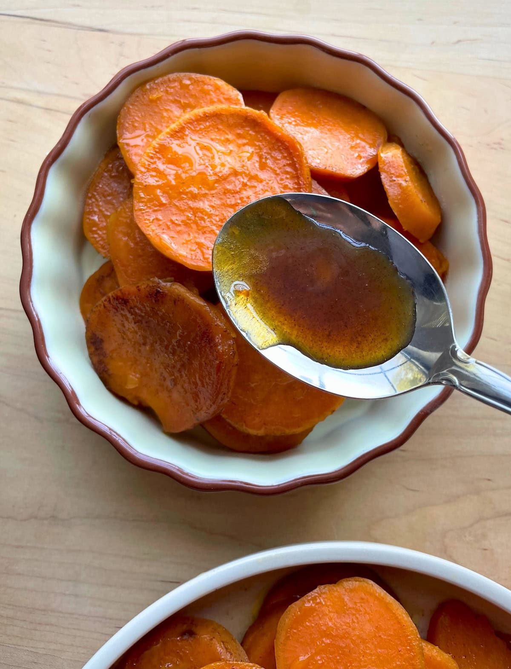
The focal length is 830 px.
Q1. Quick check: width of the browned sweet potato slice seen at (164,352)?
A1. Just about 4.7 centimetres.

Q2. Quick check: width of the white ceramic bowl seen at (77,259)?
A2. Just about 13.8 centimetres.

Q3. The browned sweet potato slice seen at (164,352) is how far from the camera?
A3. Maybe 24.7 centimetres.

Q4. What would the orange sweet potato round seen at (211,177) measure tip to tip?
A4. close to 5.1 centimetres

